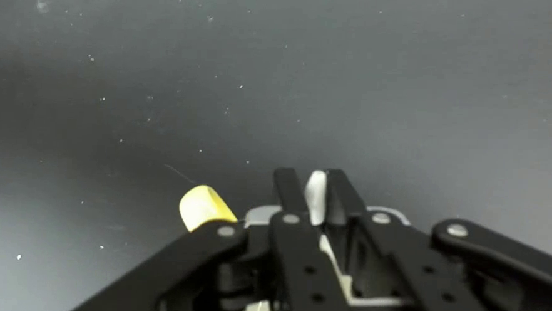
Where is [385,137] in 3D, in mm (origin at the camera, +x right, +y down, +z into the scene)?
(62, -10, 270)

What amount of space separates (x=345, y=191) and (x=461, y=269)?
1.68 inches

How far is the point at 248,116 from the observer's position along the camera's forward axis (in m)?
0.286

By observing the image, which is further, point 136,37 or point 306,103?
point 136,37

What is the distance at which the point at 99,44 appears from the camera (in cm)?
31.8

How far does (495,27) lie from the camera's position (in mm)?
278

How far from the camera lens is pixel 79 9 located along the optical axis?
0.329 metres

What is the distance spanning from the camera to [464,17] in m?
0.282

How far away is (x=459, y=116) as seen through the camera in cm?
26.7

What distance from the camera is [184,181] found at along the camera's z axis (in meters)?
0.280

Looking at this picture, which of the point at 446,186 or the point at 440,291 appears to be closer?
the point at 440,291

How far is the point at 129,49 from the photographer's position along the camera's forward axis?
0.312 m

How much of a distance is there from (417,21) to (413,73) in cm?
3.5

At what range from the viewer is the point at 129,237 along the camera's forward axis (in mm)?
275

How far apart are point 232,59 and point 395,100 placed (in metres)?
0.105

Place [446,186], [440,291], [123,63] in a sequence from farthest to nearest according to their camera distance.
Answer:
[123,63]
[446,186]
[440,291]

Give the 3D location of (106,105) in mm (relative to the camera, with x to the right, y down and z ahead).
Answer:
(-115, -34, 303)

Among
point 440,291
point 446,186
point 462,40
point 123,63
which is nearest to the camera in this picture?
point 440,291

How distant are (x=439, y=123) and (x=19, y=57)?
29.4 centimetres

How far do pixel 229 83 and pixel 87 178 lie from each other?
0.111 metres

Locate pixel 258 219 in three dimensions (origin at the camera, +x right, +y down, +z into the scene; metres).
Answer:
(-0.006, 0.020, 0.143)

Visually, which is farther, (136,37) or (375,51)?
(136,37)

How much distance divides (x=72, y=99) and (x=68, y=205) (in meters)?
0.075
